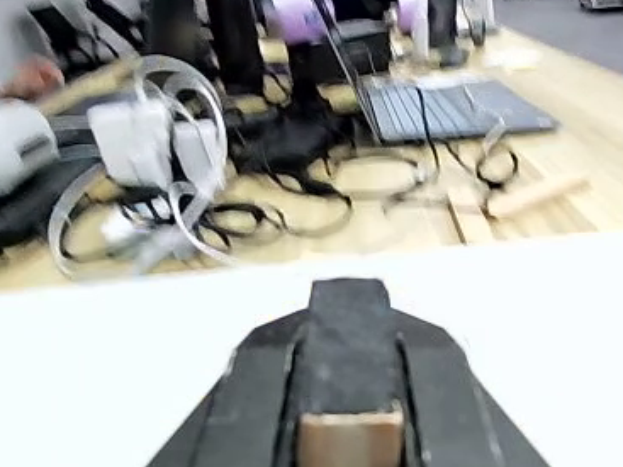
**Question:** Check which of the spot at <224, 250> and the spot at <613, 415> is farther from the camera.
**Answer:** Depth comparison of the spot at <224, 250> and the spot at <613, 415>: the farther is the spot at <224, 250>.

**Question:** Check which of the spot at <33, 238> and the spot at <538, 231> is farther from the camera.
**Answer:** Depth comparison of the spot at <33, 238> and the spot at <538, 231>: the farther is the spot at <33, 238>.

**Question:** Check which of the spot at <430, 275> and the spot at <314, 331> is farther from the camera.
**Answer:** Depth comparison of the spot at <430, 275> and the spot at <314, 331>: the farther is the spot at <430, 275>.

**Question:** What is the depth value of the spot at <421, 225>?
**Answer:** In camera coordinates, the spot at <421, 225> has a depth of 489 mm.

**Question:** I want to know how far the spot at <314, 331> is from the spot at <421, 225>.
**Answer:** The spot at <314, 331> and the spot at <421, 225> sit about 425 mm from each other.

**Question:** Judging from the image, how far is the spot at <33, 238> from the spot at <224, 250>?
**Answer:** The spot at <33, 238> and the spot at <224, 250> sit about 218 mm from each other.

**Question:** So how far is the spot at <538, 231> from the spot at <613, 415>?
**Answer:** A string stretched from the spot at <538, 231> to the spot at <613, 415> would measure 225 mm.

